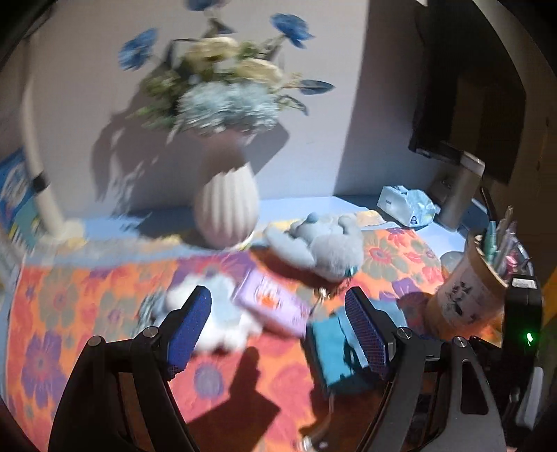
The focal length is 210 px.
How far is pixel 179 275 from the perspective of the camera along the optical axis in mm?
248

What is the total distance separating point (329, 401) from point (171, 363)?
0.16 meters

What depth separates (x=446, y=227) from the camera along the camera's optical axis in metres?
0.42

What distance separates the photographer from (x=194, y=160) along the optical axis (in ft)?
1.13

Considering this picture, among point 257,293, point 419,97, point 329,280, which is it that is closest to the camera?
point 257,293

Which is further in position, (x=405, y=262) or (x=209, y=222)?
(x=405, y=262)

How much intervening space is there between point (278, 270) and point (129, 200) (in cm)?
31.9

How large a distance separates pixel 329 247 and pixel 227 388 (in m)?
0.18

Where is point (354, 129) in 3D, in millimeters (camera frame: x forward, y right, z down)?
(381, 161, -210)

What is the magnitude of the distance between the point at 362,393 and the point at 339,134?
422 mm

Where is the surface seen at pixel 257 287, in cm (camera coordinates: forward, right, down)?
(19.2, -1.7, 5.1)

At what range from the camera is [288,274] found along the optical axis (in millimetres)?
270

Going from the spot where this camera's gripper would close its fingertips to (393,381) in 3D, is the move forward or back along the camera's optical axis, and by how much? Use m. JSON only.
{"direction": "back", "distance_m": 0.083}

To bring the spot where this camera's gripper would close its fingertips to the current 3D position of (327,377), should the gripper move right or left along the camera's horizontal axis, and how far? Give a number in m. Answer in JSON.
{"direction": "right", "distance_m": 0.045}

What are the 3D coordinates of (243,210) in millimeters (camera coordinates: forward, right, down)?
(261, -41, -27)

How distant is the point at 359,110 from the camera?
14.02 inches

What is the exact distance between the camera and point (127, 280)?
8.86 inches

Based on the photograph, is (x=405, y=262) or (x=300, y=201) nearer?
(x=405, y=262)

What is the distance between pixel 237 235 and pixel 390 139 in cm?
41.0

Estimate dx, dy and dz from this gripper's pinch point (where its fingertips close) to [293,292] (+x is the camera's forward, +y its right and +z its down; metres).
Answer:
(0.118, 0.021, 0.037)

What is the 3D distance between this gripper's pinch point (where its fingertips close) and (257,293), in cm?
6.3

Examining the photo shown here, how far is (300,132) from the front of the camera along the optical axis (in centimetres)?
36.3

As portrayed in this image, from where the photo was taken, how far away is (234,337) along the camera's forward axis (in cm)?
15.8

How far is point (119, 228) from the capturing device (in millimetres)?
316

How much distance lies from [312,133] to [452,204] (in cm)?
39.1

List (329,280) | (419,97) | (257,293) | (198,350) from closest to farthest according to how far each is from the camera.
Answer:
(198,350), (257,293), (329,280), (419,97)
